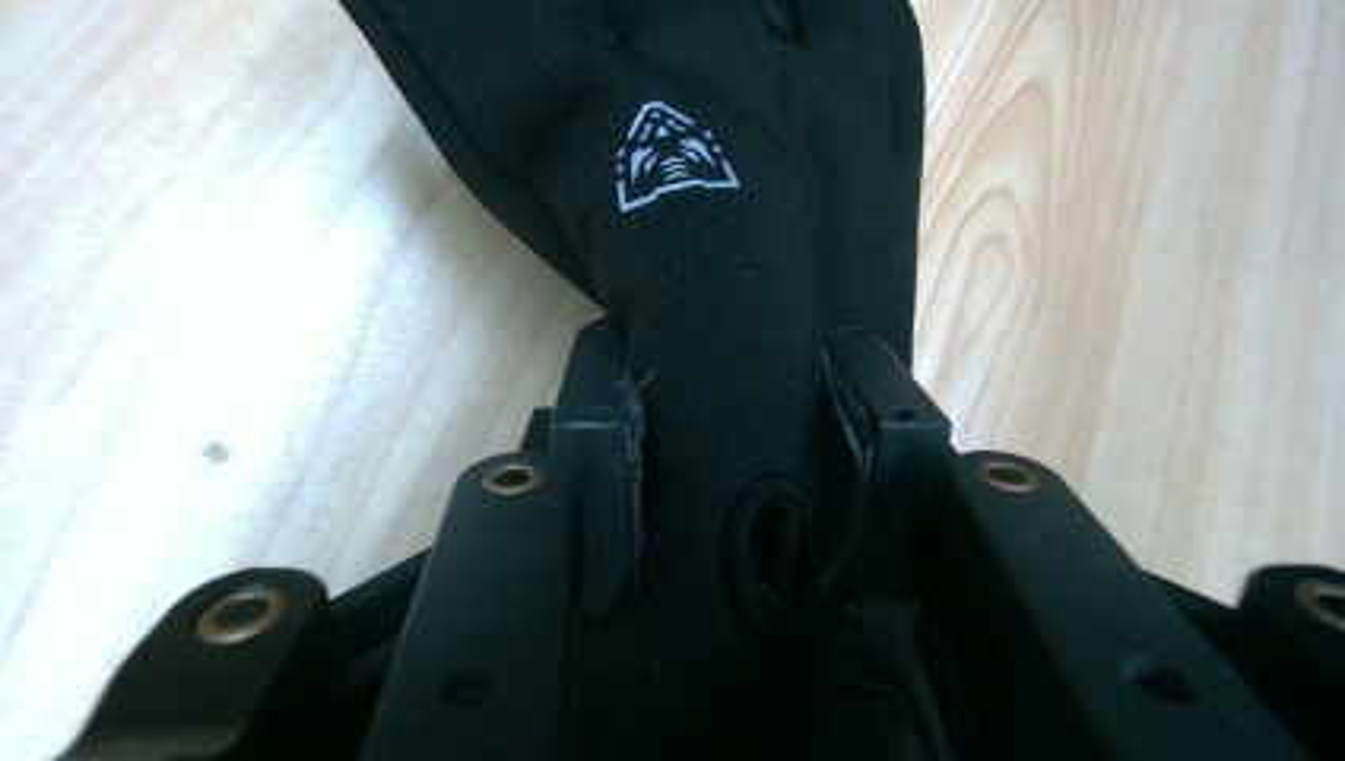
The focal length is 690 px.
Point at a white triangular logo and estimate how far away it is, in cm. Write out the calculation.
Pixel: (677, 153)
Endpoints: (614, 162), (714, 140)
Span in pixels = √((714 − 614)² + (162 − 140)²) = 102 px
Physical span ≈ 1.4 cm
Depth = focal length × physical span ÷ span in pixels = 690 × 1.4 ÷ 102 = 9.5 cm
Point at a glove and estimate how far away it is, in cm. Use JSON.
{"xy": [715, 239], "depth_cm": 9.1}
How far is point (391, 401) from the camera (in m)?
0.123
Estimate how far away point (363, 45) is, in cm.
14.2
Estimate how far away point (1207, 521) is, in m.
0.152
